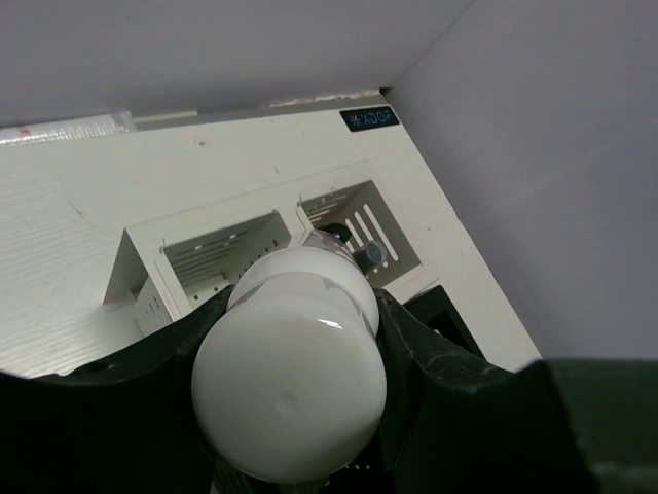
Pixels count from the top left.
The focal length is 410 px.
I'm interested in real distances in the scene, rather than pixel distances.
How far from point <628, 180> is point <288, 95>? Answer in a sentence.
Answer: The actual distance between point <288, 95> and point <628, 180> is close to 0.410 m.
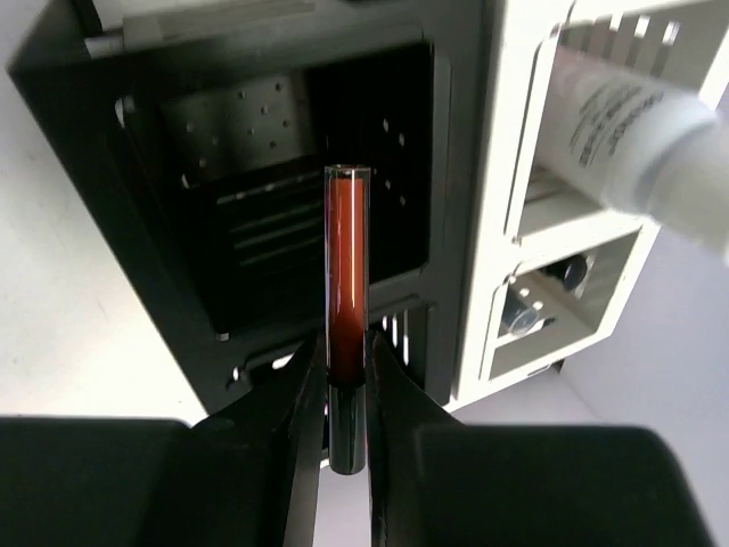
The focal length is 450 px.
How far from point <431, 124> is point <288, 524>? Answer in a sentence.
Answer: The actual distance between point <288, 524> and point <431, 124> is close to 0.104 m.
